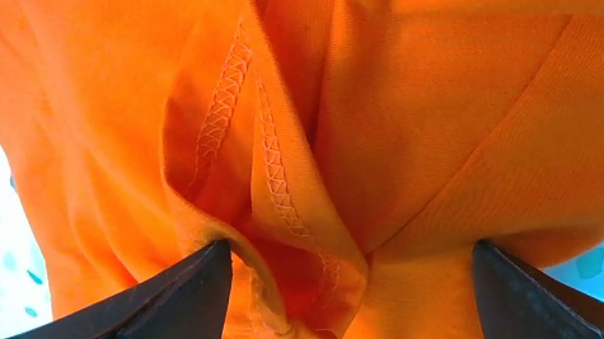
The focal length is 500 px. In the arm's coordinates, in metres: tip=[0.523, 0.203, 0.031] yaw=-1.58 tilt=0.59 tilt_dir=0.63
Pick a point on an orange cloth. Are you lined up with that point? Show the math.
Orange cloth: at (359, 79)
Going straight down, the gripper lands at: (351, 254)
Gap right in the image ≈ 0.004 m
Gap up in the image ≈ 0.052 m
Image right, in the arm's axes = (cos(yaw), sin(yaw)) = (cos(-1.58), sin(-1.58)) = (-0.009, -1.000)
Image up, in the arm's axes = (-sin(yaw), cos(yaw)) = (1.000, -0.009)
Move = gap right × image right + gap up × image up = 0.004 × (-0.009, -1.000) + 0.052 × (1.000, -0.009) = (0.052, -0.004) m
Goal = tip + move = (0.523, 0.203) + (0.052, -0.004) = (0.575, 0.199) m
Length of the move = √(0.052² + (-0.004)²) = 0.052 m
Lined up (within 0.02 m)? 0.052 ≥ 0.02, so no
